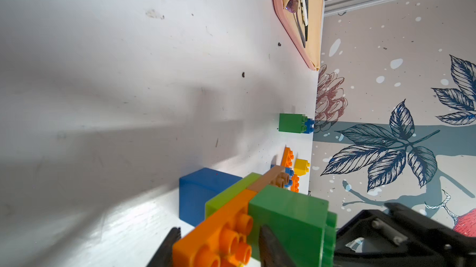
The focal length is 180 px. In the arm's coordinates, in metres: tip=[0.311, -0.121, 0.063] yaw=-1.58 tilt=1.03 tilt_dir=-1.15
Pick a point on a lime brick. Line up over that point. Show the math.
Lime brick: pixel (226, 195)
Where the gripper would land: (219, 233)
Offset right in the image: about 0.015 m
Offset up in the image: about 0.013 m
Image right, in the arm's axes = (cos(yaw), sin(yaw)) = (cos(-1.58), sin(-1.58)) = (-0.009, -1.000)
Image up, in the arm's axes = (-sin(yaw), cos(yaw)) = (1.000, -0.009)
Move = offset right * image right + offset up * image up = 0.015 * (-0.009, -1.000) + 0.013 * (1.000, -0.009) = (0.013, -0.015) m
Goal = tip + move = (0.311, -0.121) + (0.013, -0.015) = (0.324, -0.136) m
Distance to move = sqrt(0.013^2 + (-0.015)^2) = 0.01985 m
Already lined up (within 0.02 m)? 0.01985 < 0.02, so yes
